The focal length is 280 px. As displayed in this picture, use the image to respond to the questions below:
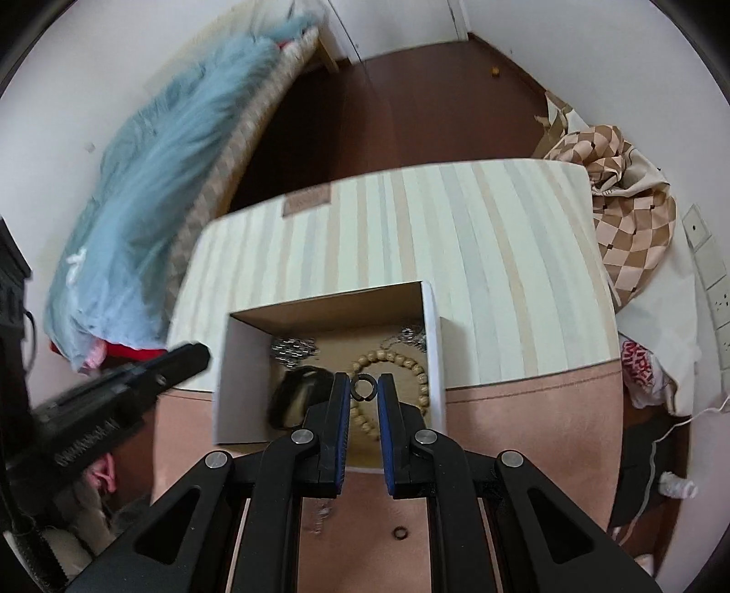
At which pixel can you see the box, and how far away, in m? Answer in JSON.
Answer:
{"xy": [237, 365], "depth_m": 0.236}

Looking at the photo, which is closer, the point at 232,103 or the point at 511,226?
the point at 511,226

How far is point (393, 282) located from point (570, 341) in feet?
0.567

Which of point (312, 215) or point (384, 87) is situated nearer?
point (312, 215)

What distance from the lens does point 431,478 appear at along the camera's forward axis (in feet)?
0.207

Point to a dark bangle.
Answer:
(297, 395)

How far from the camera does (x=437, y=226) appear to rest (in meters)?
0.271

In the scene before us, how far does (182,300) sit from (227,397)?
26.1 centimetres

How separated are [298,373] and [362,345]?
6.4 cm

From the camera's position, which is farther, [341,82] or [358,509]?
[341,82]

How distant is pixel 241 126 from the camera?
0.617 metres

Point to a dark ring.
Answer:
(364, 387)

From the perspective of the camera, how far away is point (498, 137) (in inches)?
32.99

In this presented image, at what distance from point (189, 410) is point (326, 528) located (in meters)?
0.236

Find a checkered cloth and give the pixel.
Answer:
(634,215)

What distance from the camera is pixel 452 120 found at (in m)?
0.947

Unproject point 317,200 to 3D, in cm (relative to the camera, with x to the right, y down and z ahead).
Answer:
(-6.0, -14.3, 34.6)

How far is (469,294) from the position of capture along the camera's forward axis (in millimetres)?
236

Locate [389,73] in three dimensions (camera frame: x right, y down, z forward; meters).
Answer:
(0.168, -1.477, 1.287)

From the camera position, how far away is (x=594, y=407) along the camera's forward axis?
0.532 ft

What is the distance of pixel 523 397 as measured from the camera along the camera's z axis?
0.190m
